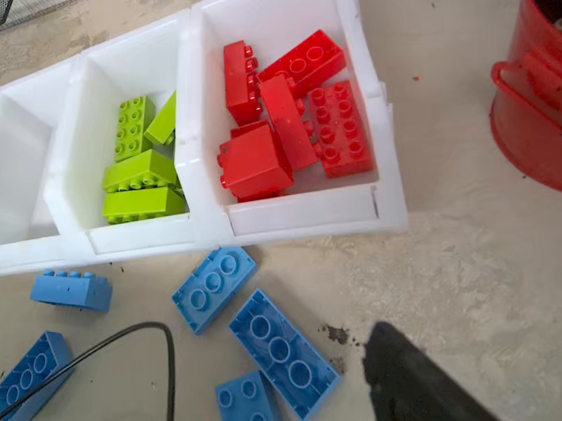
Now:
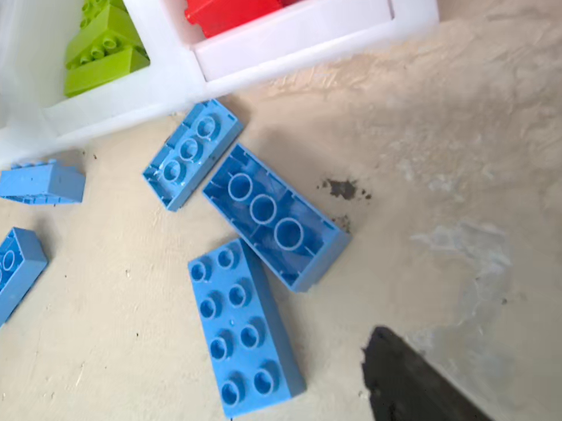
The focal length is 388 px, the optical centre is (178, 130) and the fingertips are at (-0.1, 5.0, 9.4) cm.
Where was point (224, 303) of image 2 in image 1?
out of view
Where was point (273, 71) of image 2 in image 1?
[289, 236]
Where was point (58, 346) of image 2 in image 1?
out of view
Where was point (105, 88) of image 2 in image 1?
[146, 223]
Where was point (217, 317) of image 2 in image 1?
out of view
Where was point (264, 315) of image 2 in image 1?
out of view
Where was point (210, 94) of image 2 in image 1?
[236, 243]
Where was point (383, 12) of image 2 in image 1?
[370, 211]
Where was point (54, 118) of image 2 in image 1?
[95, 239]
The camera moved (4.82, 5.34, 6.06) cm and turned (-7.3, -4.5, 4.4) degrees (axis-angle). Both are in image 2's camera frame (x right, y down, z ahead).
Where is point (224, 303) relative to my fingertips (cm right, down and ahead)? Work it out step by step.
Same point in image 1: out of view, so can't triangulate
Estimated depth ≈ 17.9 cm
Right of the camera ≈ 2.1 cm
Down from the camera ≈ 7.5 cm
From the fingertips = (right, down, depth) - fingertips = (2.1, 7.5, 17.9) - (-0.1, 5.0, 9.4) = (2.2, 2.5, 8.5) cm
Between the fingers? no
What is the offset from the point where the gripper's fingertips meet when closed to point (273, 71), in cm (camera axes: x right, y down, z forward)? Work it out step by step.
Same point in image 1: (289, 236)
Lens distortion: small, but non-square pixels can throw off triangulation
Estimated depth ≈ 19.0 cm
Right of the camera ≈ 4.7 cm
Down from the camera ≈ -2.7 cm
From the fingertips = (right, down, depth) - fingertips = (4.7, -2.7, 19.0) - (-0.1, 5.0, 9.4) = (4.8, -7.7, 9.6) cm
Between the fingers? no
